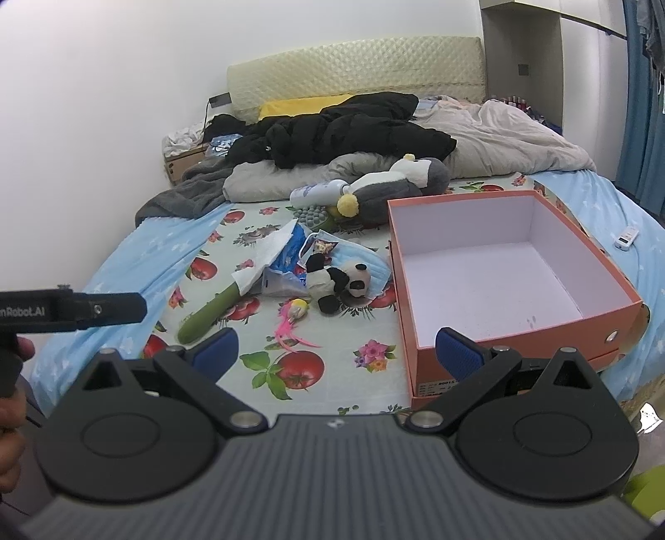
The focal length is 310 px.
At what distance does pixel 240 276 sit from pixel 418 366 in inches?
15.82

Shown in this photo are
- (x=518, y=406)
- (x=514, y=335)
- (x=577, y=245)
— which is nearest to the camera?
(x=518, y=406)

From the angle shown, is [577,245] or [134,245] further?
[134,245]

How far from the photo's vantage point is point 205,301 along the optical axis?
0.58 meters

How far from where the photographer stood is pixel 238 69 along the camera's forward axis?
6.112 ft

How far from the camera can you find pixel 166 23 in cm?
154.2

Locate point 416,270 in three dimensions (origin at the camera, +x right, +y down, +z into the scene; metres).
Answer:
(0.146, 0.019, 0.557)

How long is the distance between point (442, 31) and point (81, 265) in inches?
104.13

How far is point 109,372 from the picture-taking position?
7.6 cm

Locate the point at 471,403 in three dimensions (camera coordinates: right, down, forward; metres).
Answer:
(0.033, 0.035, 0.064)

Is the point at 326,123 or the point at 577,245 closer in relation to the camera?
the point at 577,245

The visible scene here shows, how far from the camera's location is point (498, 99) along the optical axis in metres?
1.82

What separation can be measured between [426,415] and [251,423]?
4.0 centimetres

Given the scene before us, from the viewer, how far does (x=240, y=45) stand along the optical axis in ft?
5.94

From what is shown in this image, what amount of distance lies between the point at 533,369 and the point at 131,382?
122mm

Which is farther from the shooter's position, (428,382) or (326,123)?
(326,123)

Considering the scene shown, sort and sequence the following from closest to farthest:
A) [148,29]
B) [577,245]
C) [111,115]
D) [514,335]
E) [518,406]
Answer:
[518,406] < [514,335] < [577,245] < [111,115] < [148,29]

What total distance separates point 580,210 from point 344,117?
0.76m

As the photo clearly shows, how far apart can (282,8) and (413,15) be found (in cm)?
93.1

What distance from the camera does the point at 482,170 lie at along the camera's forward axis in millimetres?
834

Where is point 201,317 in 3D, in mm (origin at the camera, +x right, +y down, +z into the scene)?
(-240, 101, 503)

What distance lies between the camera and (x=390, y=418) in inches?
2.45

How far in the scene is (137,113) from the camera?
1510 millimetres
